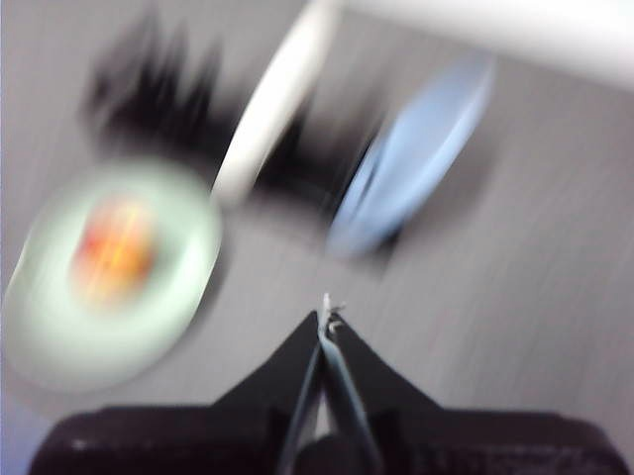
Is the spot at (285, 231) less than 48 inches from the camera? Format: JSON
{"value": true}
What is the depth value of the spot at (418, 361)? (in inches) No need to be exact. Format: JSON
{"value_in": 18}
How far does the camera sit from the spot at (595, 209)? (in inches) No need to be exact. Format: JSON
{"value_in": 22}
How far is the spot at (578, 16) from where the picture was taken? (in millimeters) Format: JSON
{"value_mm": 681}
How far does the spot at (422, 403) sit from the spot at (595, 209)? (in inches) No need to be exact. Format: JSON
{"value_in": 23}
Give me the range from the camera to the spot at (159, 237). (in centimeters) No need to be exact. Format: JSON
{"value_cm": 50}
